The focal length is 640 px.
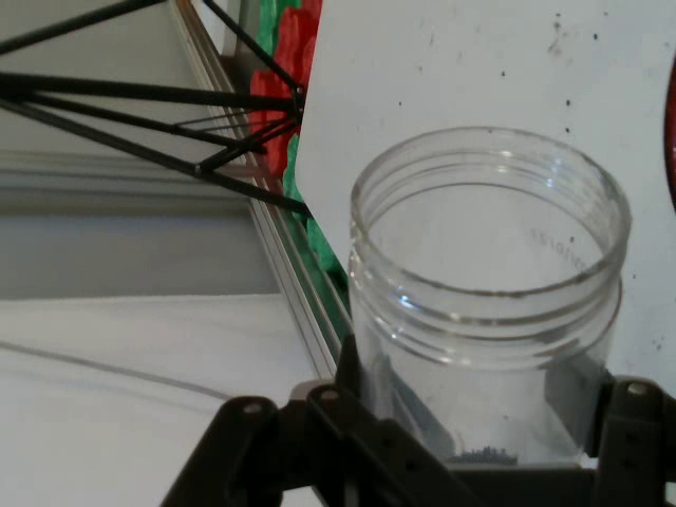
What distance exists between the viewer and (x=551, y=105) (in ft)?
1.21

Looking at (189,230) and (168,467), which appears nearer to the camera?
(168,467)

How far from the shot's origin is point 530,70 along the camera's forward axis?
0.39m

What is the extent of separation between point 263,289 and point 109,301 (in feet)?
0.72

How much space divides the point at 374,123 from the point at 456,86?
144 mm

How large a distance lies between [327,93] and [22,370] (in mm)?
468

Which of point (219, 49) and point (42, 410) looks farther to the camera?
point (219, 49)

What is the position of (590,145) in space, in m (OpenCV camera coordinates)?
(0.133, -0.058, 0.339)

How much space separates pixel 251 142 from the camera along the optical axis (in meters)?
0.86

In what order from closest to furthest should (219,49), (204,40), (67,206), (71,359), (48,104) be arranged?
(71,359)
(48,104)
(67,206)
(219,49)
(204,40)

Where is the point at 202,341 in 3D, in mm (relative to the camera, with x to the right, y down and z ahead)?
(-178, 115, 840)

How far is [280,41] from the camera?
1.04 meters

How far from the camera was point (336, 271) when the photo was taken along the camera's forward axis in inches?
34.55

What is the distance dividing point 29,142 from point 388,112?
2.707 feet

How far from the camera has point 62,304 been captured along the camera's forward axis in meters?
0.84

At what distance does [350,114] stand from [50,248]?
0.53 metres

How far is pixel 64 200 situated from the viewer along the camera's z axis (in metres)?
1.01

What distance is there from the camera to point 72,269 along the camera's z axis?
2.956 feet

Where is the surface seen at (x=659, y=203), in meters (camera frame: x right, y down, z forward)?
(0.149, -0.024, 0.299)

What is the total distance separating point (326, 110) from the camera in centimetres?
71.2

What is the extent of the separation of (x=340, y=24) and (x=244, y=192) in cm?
24.6

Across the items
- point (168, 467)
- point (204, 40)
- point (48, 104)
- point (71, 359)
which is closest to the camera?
point (168, 467)

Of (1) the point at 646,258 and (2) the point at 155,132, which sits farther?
(2) the point at 155,132
